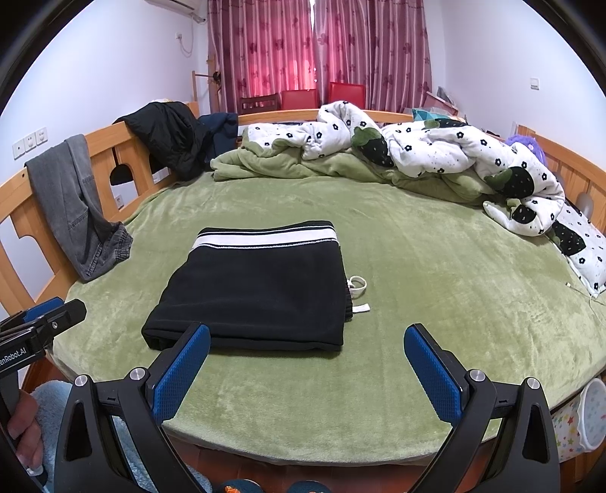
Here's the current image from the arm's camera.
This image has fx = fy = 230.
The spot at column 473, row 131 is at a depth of 56.1 cm.
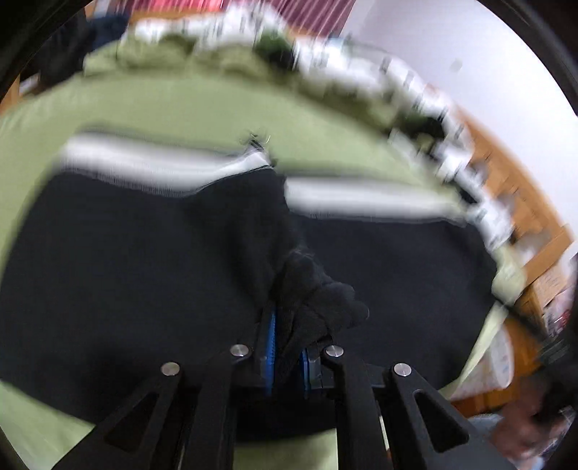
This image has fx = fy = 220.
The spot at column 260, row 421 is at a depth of 9.5 cm.
